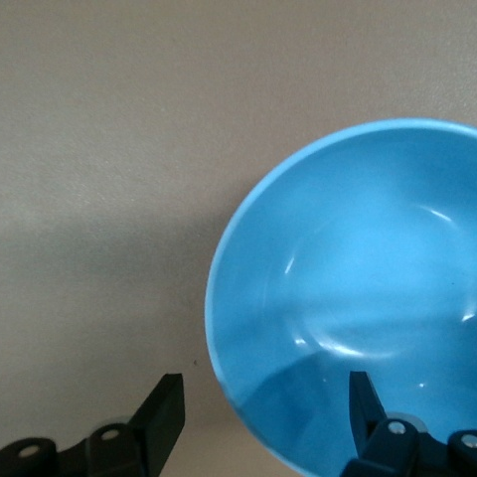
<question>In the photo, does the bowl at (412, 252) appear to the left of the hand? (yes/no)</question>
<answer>No</answer>
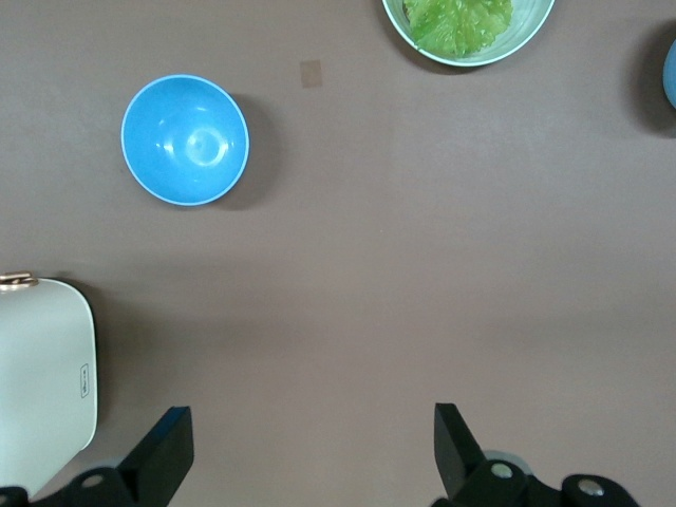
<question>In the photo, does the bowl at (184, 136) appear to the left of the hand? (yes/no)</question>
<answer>Yes</answer>
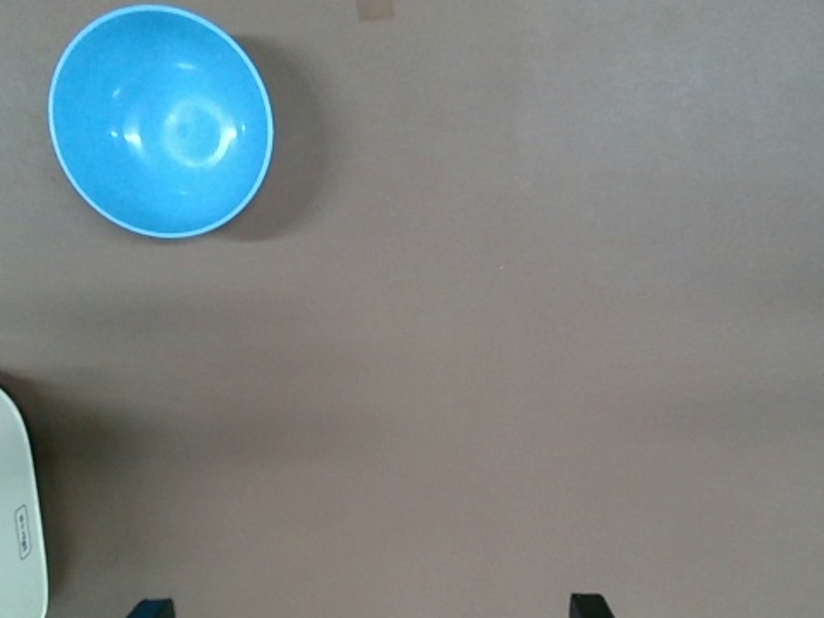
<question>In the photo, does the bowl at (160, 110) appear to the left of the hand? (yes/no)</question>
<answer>Yes</answer>
